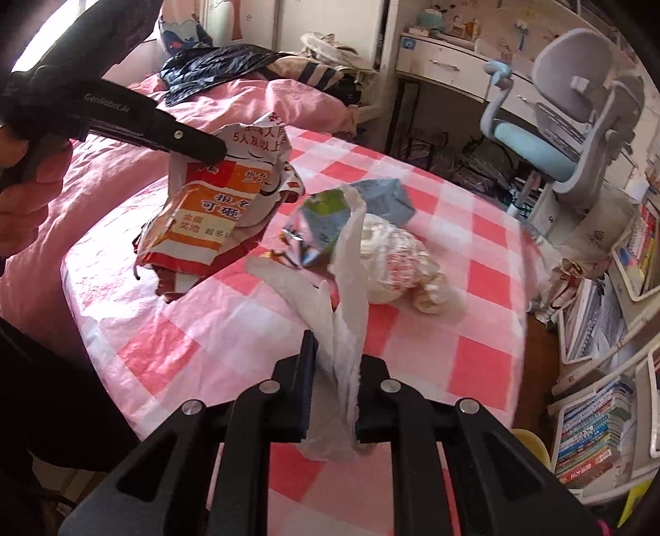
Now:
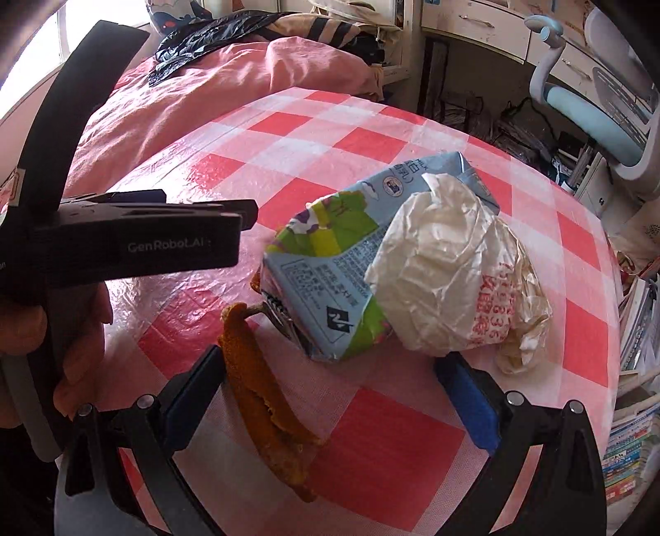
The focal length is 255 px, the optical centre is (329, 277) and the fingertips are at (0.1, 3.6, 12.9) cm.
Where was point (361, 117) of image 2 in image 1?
[339, 153]
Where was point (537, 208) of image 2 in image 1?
[457, 211]
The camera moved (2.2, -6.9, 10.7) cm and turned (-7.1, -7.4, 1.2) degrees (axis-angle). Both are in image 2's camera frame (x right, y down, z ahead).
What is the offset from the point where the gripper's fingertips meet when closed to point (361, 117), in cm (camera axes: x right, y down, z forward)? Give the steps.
Same point in image 1: (339, 153)
Lens distortion: too large to triangulate
Depth by eye: about 25.0 cm
Right of the camera: about 3.7 cm
Down from the camera: about -18.4 cm
Offset = (right, down, depth) - fingertips = (3.7, -18.4, 25.0) - (0.1, 3.6, 12.9) = (3.6, -22.0, 12.1) cm
Between the fingers? no
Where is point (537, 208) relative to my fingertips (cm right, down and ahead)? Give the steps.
Same point in image 1: (457, 211)
Lens distortion: too large to triangulate
Depth by eye: about 16.8 cm
Right of the camera: about 19.0 cm
Down from the camera: about -6.2 cm
Offset = (right, down, depth) - fingertips = (19.0, -6.2, 16.8) - (0.1, 3.6, 12.9) = (18.9, -9.8, 3.9) cm
Between the fingers? no
